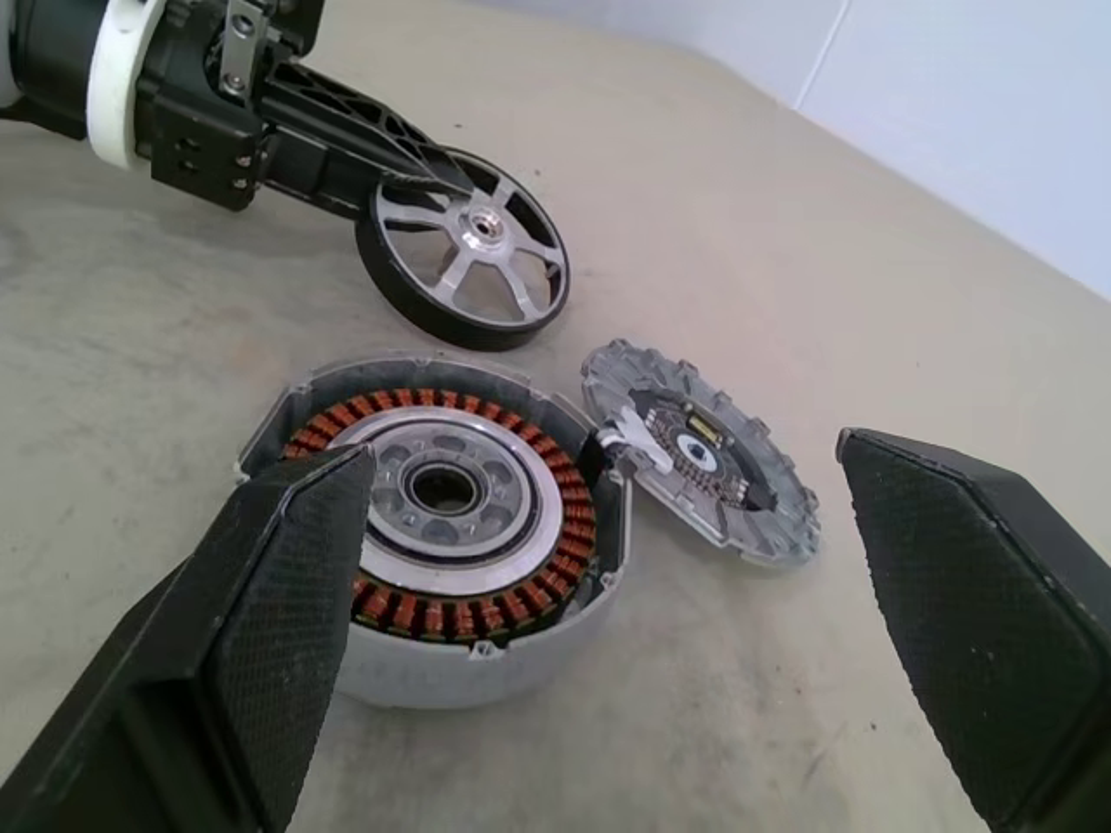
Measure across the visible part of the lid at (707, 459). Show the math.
Real size ~ 7.6 cm
Edges: (587, 356), (816, 553)
Apparent size = sqrt((816 - 587)**2 + (553 - 356)**2) = 302 px
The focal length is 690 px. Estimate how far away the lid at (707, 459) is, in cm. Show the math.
Distance from the camera = focal length * real size / apparent size = 690 * 7.6 / 302 = 17.4 cm
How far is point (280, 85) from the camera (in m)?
0.184
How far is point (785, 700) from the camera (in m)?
0.146
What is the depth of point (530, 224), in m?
0.231
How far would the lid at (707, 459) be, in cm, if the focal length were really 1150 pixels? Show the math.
Distance from the camera = focal length * real size / apparent size = 1150 * 7.6 / 302 = 28.9 cm
